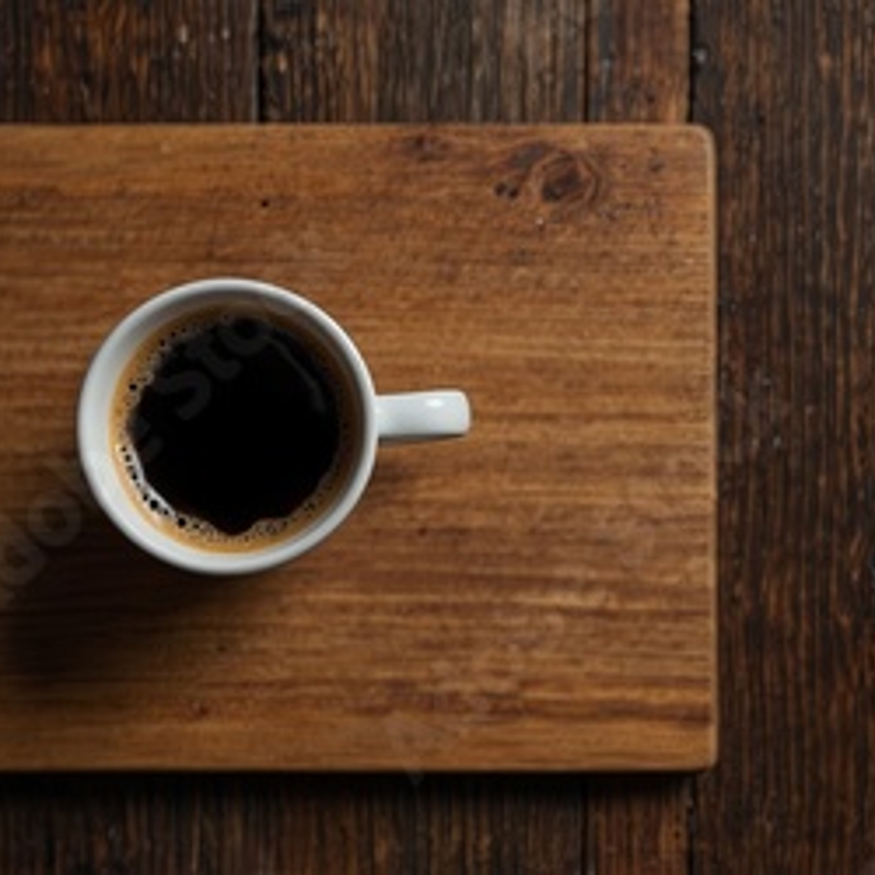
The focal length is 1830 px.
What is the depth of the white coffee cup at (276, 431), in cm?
59.1
